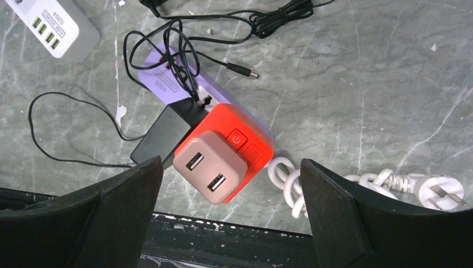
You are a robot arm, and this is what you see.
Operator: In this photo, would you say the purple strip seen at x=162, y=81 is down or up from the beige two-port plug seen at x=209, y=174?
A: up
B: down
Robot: A: up
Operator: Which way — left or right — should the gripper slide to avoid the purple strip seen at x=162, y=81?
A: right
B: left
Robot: A: right
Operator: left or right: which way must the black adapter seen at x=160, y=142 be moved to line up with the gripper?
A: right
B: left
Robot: A: right
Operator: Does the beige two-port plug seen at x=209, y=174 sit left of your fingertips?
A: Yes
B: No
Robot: A: Yes
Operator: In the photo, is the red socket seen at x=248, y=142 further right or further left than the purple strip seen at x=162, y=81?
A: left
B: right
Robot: B: right
